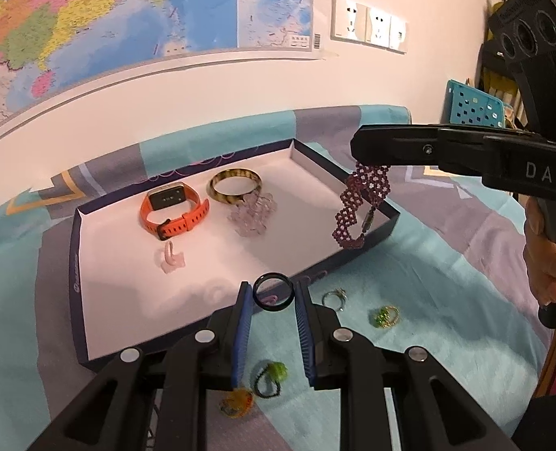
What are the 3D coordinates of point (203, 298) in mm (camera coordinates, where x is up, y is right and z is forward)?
(-57, -58, 183)

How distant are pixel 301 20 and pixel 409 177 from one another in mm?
302

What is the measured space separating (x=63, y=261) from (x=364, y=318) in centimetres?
29.8

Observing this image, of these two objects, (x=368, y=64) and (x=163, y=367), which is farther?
(x=368, y=64)

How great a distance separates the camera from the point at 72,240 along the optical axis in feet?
0.58

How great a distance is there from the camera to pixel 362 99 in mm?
468

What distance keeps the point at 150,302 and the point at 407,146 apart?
204 mm

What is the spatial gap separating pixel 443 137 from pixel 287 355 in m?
0.16

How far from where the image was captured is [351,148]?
4.75 inches

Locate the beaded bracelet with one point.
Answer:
[362,207]

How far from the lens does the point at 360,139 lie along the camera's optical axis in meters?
0.11

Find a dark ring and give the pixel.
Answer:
(273, 293)

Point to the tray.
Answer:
(79, 288)

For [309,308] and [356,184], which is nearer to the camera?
[309,308]

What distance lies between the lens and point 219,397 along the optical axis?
0.429 ft

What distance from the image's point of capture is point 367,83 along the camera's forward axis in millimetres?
448

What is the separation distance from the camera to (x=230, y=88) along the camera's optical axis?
0.32 meters

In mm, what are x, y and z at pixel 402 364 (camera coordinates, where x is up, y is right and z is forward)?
(-45, 41, 65)

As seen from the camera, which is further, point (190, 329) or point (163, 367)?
point (190, 329)

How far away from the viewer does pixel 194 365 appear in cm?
6.3
